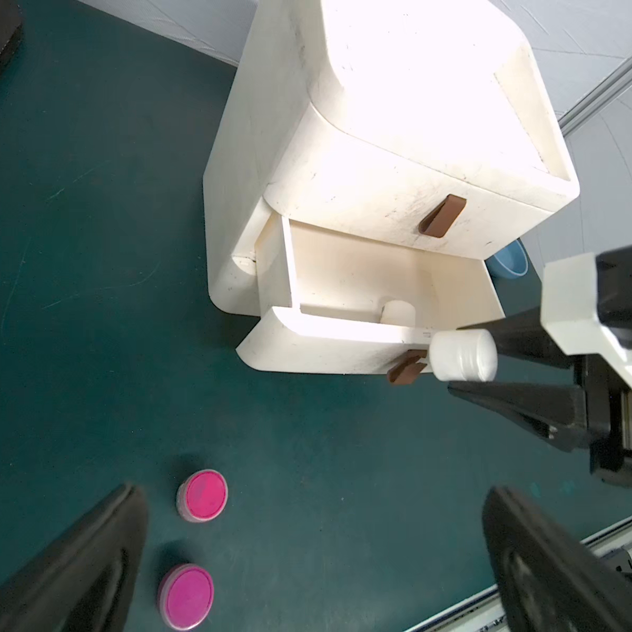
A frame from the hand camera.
### How far do I need to slide sideways to line up with the open white plastic drawer at (308,351)? Give it in mm.
6 millimetres to the left

### Measured only along the gripper's pointing direction, how far away from the fingertips is the open white plastic drawer at (308,351)? Give it in mm.
about 141 millimetres

